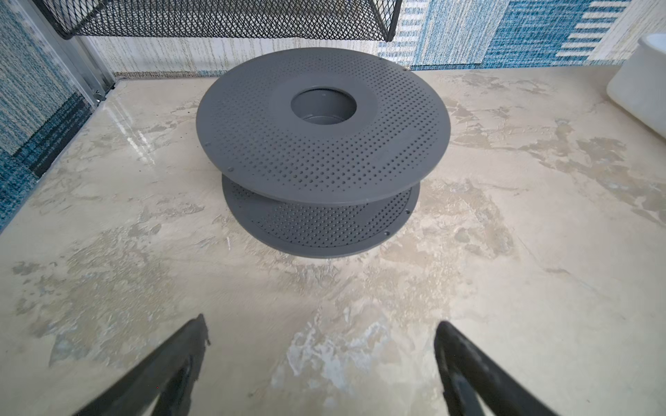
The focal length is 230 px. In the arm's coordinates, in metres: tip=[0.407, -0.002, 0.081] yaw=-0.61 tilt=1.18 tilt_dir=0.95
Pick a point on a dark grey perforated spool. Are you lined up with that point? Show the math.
Dark grey perforated spool: pixel (304, 230)
Going straight down, the gripper lands at: (316, 363)
Gap right in the picture: about -0.010 m
Gap up in the picture: about 0.088 m
Picture right, in the arm's axes = (cos(yaw), sin(yaw)) = (cos(-0.61), sin(-0.61)) = (0.820, -0.573)
Picture up, in the arm's axes = (-sin(yaw), cos(yaw)) = (0.573, 0.820)
Move = gap right * picture right + gap up * picture up = -0.010 * (0.820, -0.573) + 0.088 * (0.573, 0.820) = (0.042, 0.078) m
Goal = tip + move = (0.407, -0.002) + (0.042, 0.078) = (0.449, 0.076) m
Length of the move = sqrt(0.042^2 + 0.078^2) = 0.089 m
Lined up (within 0.02 m)? 0.089 >= 0.02, so no
